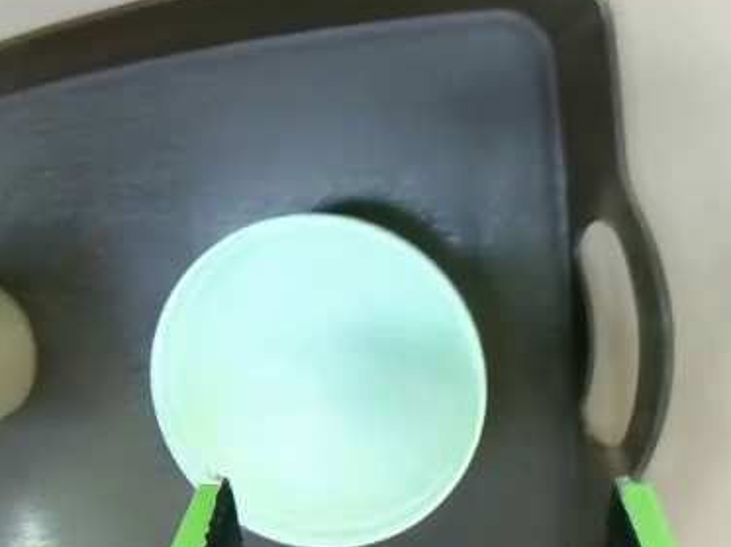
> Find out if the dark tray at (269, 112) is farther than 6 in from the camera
yes
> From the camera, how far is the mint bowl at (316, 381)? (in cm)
24.5
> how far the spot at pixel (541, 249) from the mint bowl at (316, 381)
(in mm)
99
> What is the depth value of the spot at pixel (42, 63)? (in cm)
28.2
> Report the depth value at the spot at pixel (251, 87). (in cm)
27.9
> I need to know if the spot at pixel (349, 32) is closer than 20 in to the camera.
yes
